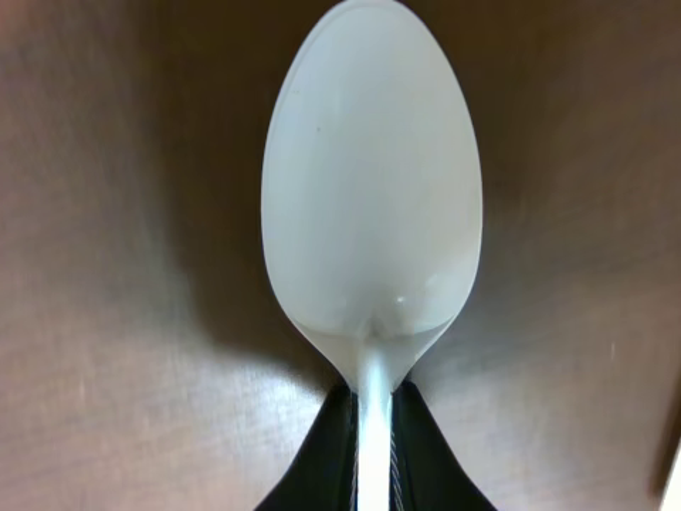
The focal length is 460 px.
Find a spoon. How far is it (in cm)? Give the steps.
Pixel: (373, 182)
Endpoints: (266, 255), (478, 255)
Size in pixels = 478 − 266 = 212 px
Physical size ≈ 3.8 cm
Distance from the camera = focal length × physical size ÷ size in pixels = 460 × 3.8 ÷ 212 = 8.2 cm
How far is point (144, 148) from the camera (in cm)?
7.6
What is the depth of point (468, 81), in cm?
7.3
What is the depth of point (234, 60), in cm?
7.1
